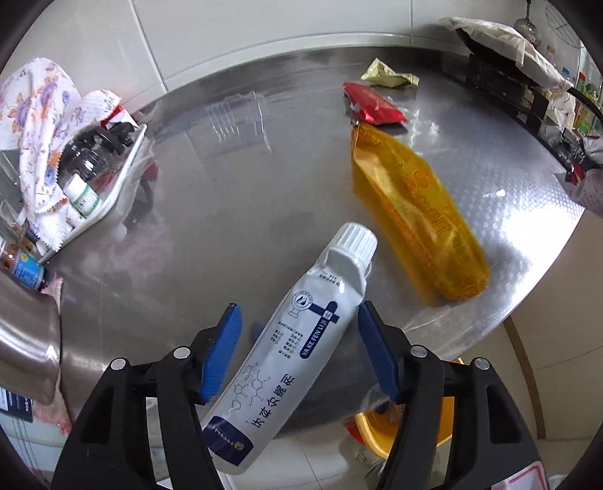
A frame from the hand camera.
Distance of the surface at (x=190, y=190) from camera < 0.43 m? True or false?
=> True
Using depth, how far is the surface at (x=311, y=54) from the surface at (x=190, y=190)? Measure in meters.
=> 0.400 m
Determine the additional camera distance of the surface at (x=351, y=141) over the surface at (x=420, y=237). Measure in meters.
=> 0.076 m
Give an estimate of the distance between the surface at (x=338, y=55) and the surface at (x=259, y=392). Measure in meters.
=> 0.570 m
Which object has the greater depth, the surface at (x=343, y=261) or the surface at (x=338, y=55)?
=> The surface at (x=338, y=55)
